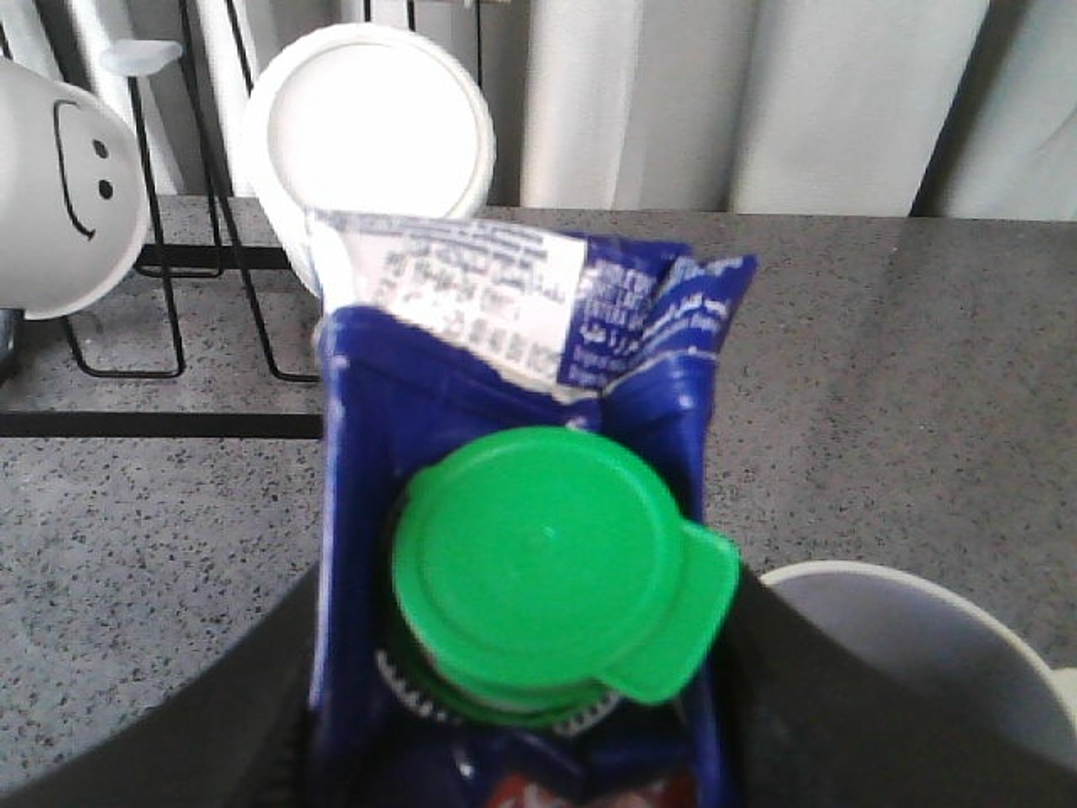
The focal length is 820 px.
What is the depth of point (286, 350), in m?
0.392
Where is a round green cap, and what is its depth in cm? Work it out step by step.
Location: (556, 581)
Endpoints: (392, 570), (737, 570)
Apparent span = 737 − 392 = 345 px
Actual span ≈ 3.3 cm
Distance from the camera = focal length × actual span / apparent span = 820 × 3.3 / 345 = 7.8 cm
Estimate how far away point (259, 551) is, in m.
0.310
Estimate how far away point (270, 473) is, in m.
0.339
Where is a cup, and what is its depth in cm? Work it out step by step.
Location: (73, 192)
Endpoints: (74, 88), (74, 312)
Apparent span = 312 − 88 = 224 px
Actual span ≈ 8.2 cm
Distance from the camera = focal length × actual span / apparent span = 820 × 8.2 / 224 = 30.0 cm
